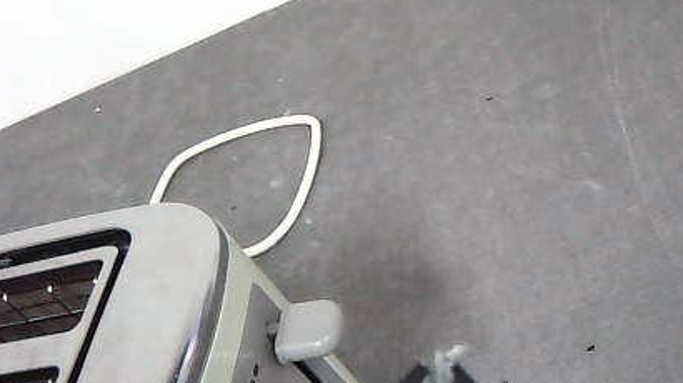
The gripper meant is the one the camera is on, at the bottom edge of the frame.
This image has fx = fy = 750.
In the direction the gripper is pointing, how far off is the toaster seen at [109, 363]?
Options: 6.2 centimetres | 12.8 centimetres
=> 12.8 centimetres
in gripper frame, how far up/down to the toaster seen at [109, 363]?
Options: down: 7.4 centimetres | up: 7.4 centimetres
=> down: 7.4 centimetres
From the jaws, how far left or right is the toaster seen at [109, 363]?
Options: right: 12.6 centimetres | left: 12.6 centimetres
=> left: 12.6 centimetres
